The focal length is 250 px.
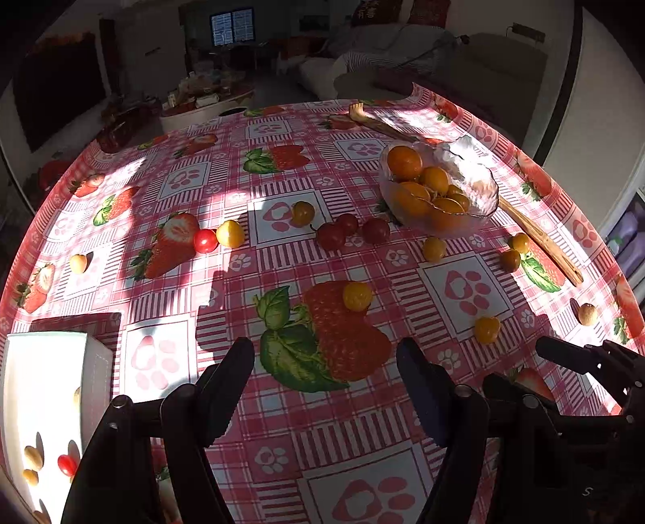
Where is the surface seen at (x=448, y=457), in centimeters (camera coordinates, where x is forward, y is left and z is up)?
(4.6, -3.2, -4.7)

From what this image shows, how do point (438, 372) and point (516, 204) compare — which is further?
point (516, 204)

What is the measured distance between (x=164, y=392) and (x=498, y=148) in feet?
1.71

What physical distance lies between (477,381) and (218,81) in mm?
2119

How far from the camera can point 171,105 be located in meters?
1.23

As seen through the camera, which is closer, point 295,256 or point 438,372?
point 438,372

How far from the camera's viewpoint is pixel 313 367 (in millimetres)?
148

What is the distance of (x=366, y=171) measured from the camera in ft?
0.91

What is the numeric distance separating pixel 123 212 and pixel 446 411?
37.7 cm

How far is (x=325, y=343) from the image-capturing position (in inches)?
6.21

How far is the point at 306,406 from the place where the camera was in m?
0.13

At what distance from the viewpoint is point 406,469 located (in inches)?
4.26

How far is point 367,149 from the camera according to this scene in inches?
12.44

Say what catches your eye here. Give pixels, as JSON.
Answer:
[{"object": "pale round fruit", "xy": [587, 313]}, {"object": "white box", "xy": [44, 387]}, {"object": "red tomato", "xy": [67, 464]}, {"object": "long wooden fork", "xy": [540, 242]}, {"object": "glass bowl", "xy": [476, 181]}]

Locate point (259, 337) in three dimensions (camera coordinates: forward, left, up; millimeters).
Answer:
(159, 44, -41)

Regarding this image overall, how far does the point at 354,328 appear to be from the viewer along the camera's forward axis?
164 millimetres

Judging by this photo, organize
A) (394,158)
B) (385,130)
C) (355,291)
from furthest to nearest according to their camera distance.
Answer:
(385,130) → (394,158) → (355,291)

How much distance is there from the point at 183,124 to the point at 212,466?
5.842 ft
